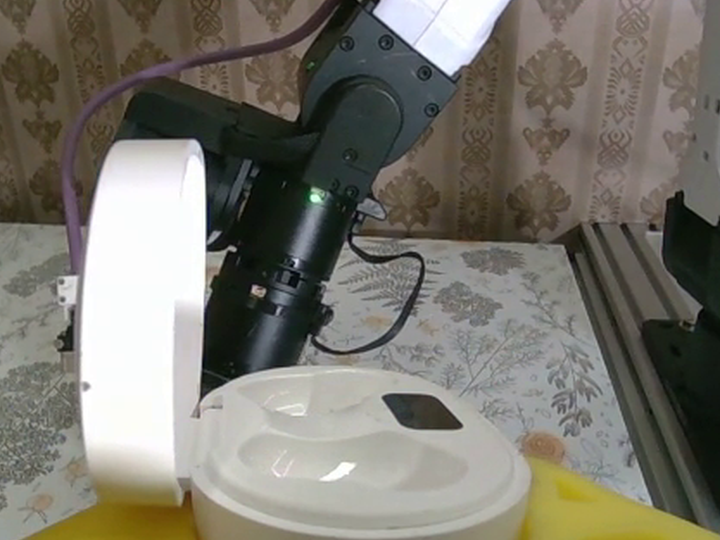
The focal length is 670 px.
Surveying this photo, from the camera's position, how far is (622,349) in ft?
1.74

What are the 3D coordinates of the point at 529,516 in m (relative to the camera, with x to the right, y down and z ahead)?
(0.018, 0.026, 0.072)

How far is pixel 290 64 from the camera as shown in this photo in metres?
0.70

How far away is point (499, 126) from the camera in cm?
69.9

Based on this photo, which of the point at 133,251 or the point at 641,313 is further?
the point at 641,313

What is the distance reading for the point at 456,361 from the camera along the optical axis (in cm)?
51.3

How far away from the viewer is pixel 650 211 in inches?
28.46

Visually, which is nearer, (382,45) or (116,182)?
(116,182)

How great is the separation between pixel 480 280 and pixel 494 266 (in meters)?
0.03

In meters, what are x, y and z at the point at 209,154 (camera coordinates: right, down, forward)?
(-0.072, -0.056, 0.320)

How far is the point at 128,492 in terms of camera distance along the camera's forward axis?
2.67 inches

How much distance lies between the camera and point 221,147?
12.44 inches

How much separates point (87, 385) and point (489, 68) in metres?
0.67

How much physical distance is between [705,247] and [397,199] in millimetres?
398

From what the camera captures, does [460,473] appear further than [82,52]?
No

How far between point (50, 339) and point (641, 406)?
457mm

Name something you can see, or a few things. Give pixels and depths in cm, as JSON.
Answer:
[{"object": "white oval charging case", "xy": [353, 508], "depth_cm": 6.3}]

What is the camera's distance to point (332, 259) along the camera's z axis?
343 mm
